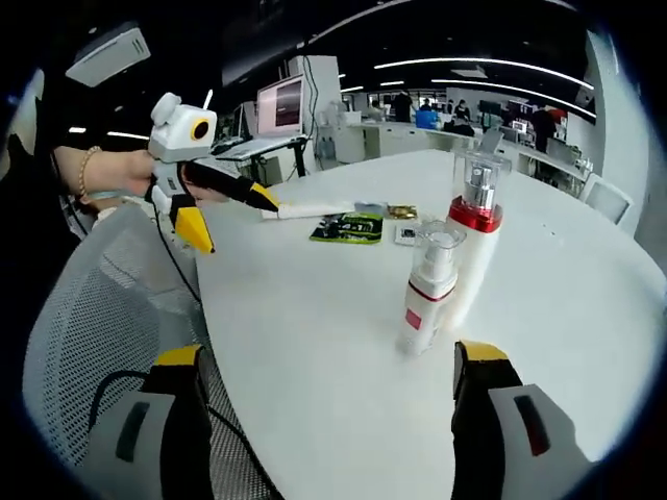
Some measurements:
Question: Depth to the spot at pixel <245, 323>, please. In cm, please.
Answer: 23.1 cm

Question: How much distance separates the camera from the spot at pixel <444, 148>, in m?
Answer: 2.357 m

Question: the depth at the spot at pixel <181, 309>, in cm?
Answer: 26.4 cm

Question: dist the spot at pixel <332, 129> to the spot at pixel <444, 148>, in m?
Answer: 2.049 m

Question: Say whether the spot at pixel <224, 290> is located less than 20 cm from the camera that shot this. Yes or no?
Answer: no

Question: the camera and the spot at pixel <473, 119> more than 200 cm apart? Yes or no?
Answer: yes

